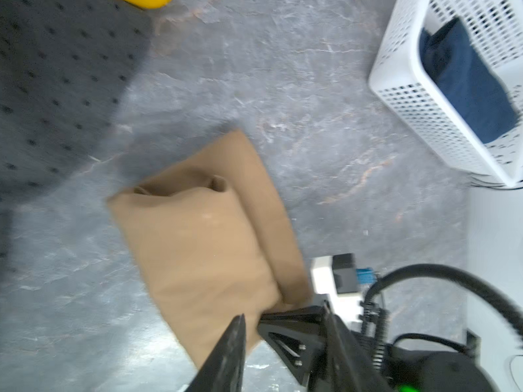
* **remaining stroke from the gripper tips to the cloth at (202,219):** 116 millimetres
* **lateral correction for the cloth at (202,219):** Left 79 millimetres
